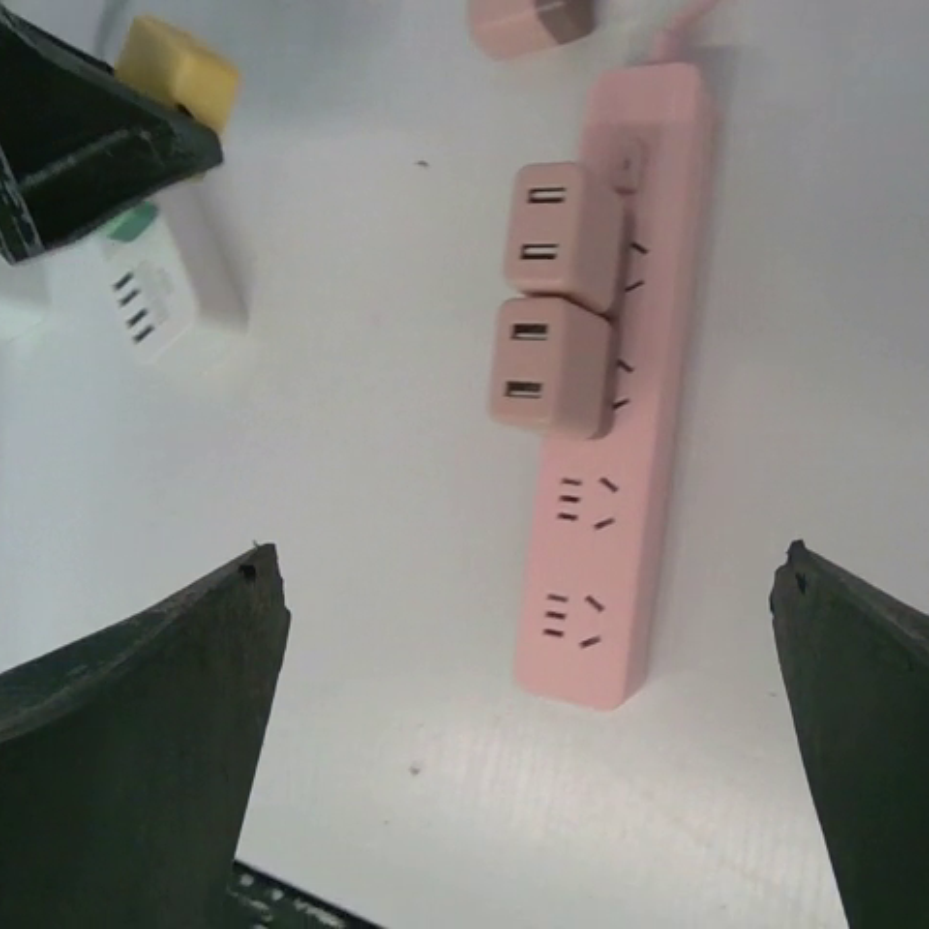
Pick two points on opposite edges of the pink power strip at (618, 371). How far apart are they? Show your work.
Real span ≈ 22.8 cm
Opposite edges: (575, 703), (659, 64)
Span in pixels = √((659 − 575)² + (703 − 64)²) = 644 px
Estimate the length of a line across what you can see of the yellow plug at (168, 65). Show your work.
Real span ≈ 4.3 cm
Opposite edges: (125, 43), (234, 99)
Span in pixels = √((234 − 125)² + (99 − 43)²) = 123 px
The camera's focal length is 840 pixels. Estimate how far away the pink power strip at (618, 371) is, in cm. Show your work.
Depth = focal length × real span / span in pixels = 840 × 22.8 / 644 = 29.7 cm
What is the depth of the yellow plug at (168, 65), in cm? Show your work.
Depth = focal length × real span / span in pixels = 840 × 4.3 / 123 = 29.4 cm
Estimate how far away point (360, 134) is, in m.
0.39
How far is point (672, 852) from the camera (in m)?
0.30
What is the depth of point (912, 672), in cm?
9.4
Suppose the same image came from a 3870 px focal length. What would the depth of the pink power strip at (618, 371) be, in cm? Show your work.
Depth = focal length × real span / span in pixels = 3870 × 22.8 / 644 = 137.0 cm
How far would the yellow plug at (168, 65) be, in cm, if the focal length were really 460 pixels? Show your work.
Depth = focal length × real span / span in pixels = 460 × 4.3 / 123 = 16.1 cm
